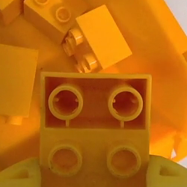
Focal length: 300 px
Of the yellow brick at (94, 145) and the sorted yellow legos at (4, 78), the lower depth value goes to the yellow brick.
From the camera's viewpoint, the farther of the surface at (77, 76) and the yellow bin at (156, 14) is the yellow bin at (156, 14).
The camera's distance to the surface at (19, 37) is greater than its distance to the surface at (144, 11) by 51 millimeters.
